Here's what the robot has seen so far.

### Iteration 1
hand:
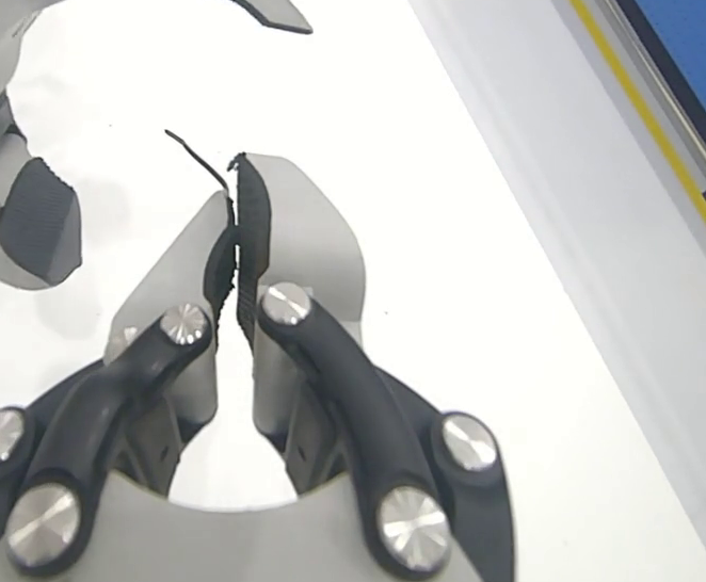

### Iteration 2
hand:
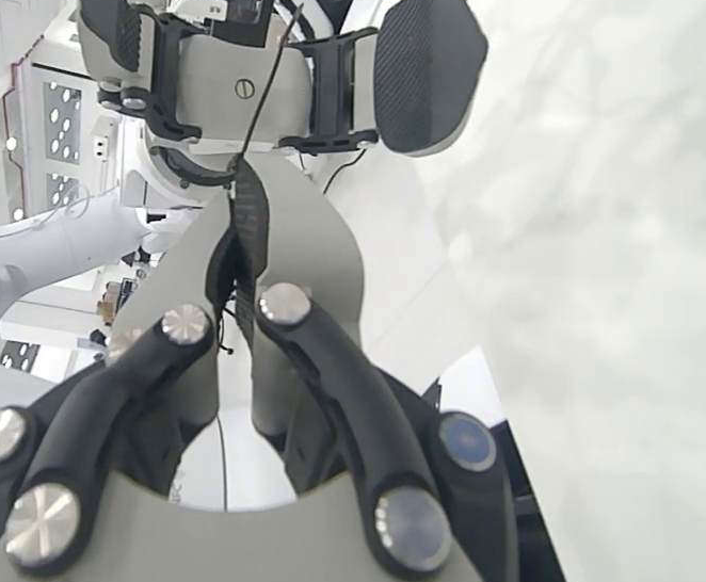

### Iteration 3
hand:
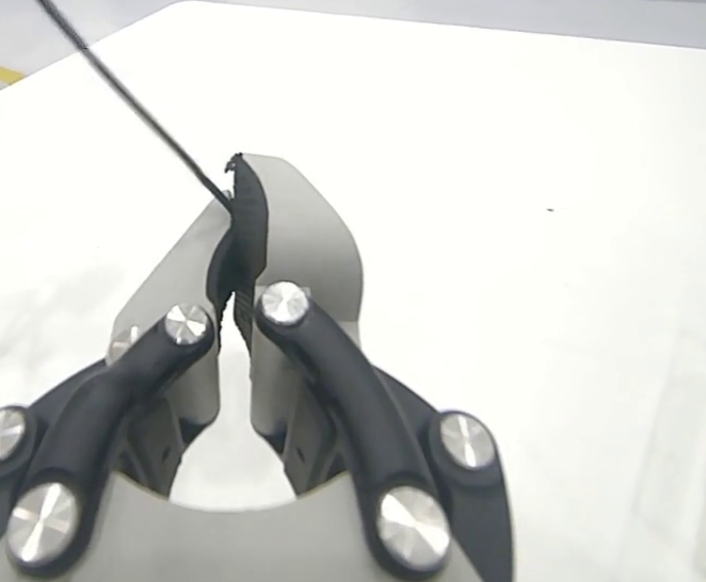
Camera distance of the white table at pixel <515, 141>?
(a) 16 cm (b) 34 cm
(b) 34 cm
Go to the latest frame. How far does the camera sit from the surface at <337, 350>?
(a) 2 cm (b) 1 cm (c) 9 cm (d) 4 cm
(c) 9 cm
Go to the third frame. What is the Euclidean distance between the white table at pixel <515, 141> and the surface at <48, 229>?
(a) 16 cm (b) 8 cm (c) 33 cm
(c) 33 cm
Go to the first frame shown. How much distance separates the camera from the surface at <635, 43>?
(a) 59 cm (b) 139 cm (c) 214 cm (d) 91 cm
(c) 214 cm
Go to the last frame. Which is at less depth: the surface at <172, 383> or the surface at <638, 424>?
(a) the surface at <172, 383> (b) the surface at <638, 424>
(a) the surface at <172, 383>
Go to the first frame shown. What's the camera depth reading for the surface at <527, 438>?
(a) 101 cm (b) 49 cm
(b) 49 cm
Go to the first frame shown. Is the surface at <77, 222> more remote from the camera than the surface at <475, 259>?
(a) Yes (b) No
(b) No
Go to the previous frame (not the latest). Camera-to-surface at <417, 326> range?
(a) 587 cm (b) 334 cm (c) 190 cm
(c) 190 cm
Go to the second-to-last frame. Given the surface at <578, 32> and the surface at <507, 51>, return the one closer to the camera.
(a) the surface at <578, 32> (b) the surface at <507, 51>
(a) the surface at <578, 32>
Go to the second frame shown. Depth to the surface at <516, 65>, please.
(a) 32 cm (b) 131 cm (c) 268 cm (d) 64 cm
(a) 32 cm
